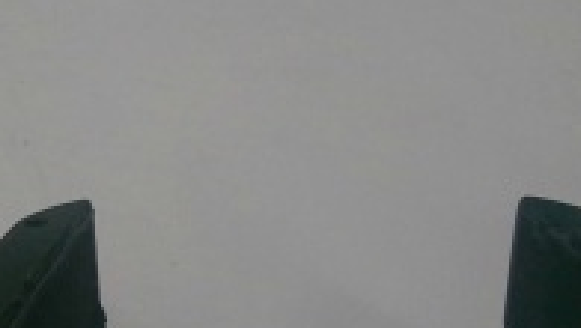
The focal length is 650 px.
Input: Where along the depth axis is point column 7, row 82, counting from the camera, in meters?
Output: 0.223 m.
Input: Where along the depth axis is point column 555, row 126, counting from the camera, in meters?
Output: 0.253 m.
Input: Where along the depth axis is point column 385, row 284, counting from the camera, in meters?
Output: 0.182 m.
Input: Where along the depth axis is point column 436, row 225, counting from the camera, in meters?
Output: 0.203 m.
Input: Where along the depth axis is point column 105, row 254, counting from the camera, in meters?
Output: 0.174 m.
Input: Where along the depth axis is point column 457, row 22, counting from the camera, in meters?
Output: 0.303 m.
